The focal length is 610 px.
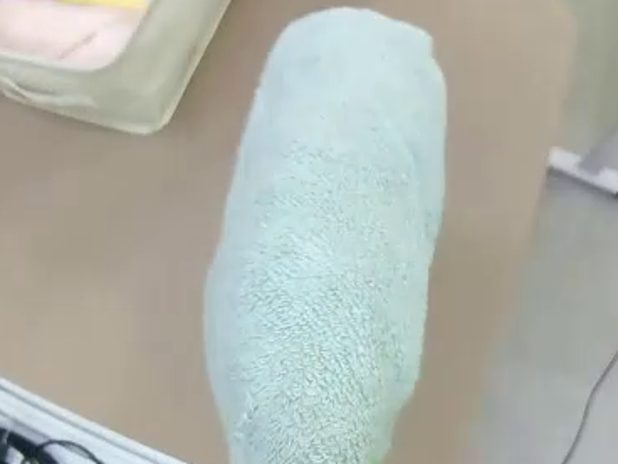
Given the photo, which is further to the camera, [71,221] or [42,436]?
[42,436]

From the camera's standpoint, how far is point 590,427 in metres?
1.337

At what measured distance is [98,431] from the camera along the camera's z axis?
0.667 m

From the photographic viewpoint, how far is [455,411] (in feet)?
1.654

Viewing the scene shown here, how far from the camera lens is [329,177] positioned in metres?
0.138

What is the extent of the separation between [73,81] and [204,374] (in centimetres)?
28.5

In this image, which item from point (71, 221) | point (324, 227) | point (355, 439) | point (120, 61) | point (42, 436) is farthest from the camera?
point (42, 436)

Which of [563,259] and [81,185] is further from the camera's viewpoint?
[563,259]

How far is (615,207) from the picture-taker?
58.44 inches

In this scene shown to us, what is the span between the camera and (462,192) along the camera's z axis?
1.831 ft

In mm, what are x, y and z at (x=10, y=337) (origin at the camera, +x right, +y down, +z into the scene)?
(-300, 99, 555)

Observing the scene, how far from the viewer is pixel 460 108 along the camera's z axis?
1.910 ft

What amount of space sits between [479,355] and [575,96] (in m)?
1.299

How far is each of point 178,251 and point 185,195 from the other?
5.5 centimetres

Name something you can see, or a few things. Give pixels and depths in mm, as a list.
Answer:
- grey-green towel (331, 305): 124 mm

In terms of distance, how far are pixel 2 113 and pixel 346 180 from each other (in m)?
0.617

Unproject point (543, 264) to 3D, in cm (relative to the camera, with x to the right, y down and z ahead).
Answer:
(58.9, 7.4, 145.8)

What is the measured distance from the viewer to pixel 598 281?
4.708ft
